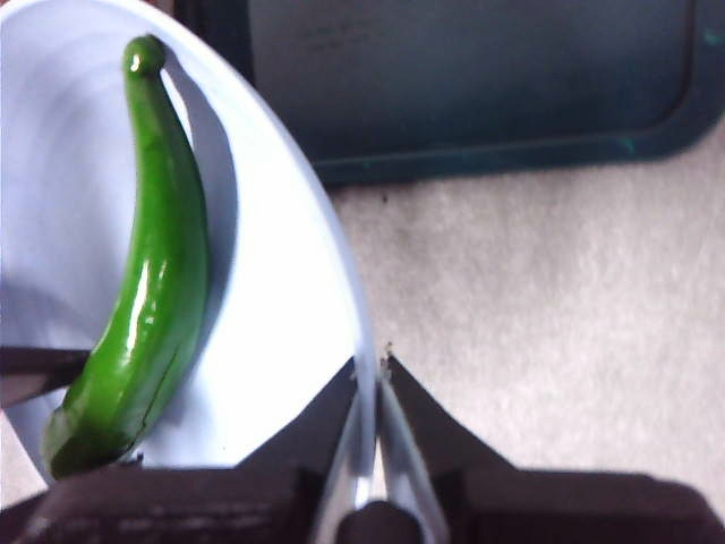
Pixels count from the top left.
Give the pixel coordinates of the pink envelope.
No pink envelope in view, so I can't say.
